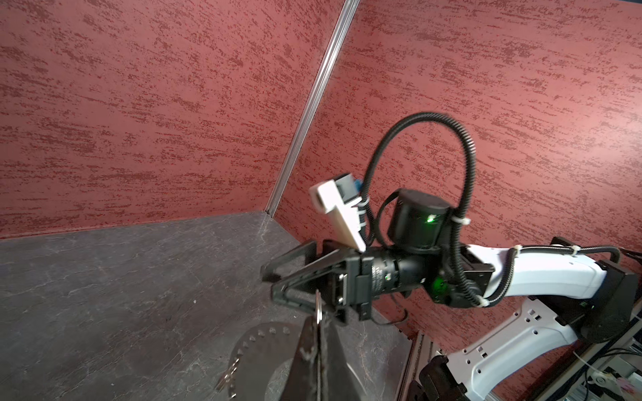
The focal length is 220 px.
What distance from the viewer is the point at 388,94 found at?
776 mm

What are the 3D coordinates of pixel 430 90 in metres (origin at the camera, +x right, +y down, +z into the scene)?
(0.351, -0.319, 0.710)

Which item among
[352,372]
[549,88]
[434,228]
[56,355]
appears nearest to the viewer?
[434,228]

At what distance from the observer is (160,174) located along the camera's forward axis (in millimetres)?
601

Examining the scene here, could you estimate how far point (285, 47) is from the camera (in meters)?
0.704

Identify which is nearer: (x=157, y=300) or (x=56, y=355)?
(x=56, y=355)

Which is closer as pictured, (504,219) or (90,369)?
(90,369)

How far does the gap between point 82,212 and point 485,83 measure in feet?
3.520

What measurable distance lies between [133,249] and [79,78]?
33.7 cm

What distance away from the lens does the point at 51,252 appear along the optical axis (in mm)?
439

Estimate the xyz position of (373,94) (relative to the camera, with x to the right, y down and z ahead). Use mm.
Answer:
(197, -349, 802)

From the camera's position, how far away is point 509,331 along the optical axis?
389mm

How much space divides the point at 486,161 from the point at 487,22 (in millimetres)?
362

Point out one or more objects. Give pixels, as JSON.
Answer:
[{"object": "small silver rings", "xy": [226, 380]}]

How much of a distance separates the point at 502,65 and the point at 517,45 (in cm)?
5.2

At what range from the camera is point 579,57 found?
54.3 centimetres

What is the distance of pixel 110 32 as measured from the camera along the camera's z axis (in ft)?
1.334

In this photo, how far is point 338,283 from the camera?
0.226 metres
